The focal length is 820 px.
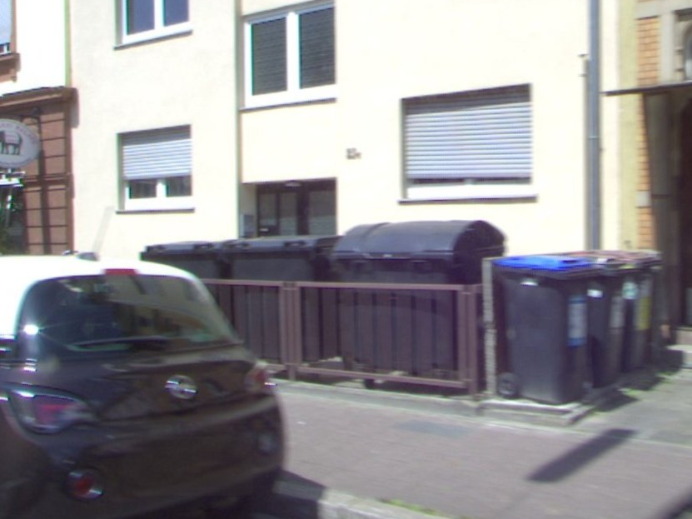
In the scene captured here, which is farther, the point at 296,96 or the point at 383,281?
the point at 296,96

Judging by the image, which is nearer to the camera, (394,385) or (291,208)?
(394,385)

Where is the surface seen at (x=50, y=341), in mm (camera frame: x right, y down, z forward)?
(-1327, 360, 3951)

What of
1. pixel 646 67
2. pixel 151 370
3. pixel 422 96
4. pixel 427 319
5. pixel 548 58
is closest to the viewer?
pixel 151 370

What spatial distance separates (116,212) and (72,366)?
37.6 feet

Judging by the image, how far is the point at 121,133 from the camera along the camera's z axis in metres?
14.8

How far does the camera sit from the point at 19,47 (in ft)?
54.0

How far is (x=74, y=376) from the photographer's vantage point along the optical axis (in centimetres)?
382

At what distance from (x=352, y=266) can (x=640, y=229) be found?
3435mm

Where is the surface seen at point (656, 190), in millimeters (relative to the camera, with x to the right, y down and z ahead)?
(3260, -693, 8214)

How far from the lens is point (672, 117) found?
8273 millimetres

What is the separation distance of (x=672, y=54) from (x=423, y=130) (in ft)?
11.2

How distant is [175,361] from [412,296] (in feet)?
10.6

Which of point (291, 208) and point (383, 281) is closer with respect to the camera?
point (383, 281)

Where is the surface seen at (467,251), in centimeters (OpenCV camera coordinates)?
(104, -7, 686)

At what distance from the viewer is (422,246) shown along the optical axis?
6.93 m

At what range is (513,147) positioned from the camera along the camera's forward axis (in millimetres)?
9738

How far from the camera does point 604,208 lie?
8904 millimetres

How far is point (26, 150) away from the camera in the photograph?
15.6 meters

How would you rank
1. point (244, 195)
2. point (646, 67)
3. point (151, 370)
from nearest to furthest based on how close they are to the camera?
point (151, 370), point (646, 67), point (244, 195)

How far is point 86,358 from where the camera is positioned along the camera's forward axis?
12.7 feet

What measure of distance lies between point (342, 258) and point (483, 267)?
1257 mm

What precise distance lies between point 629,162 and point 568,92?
110cm
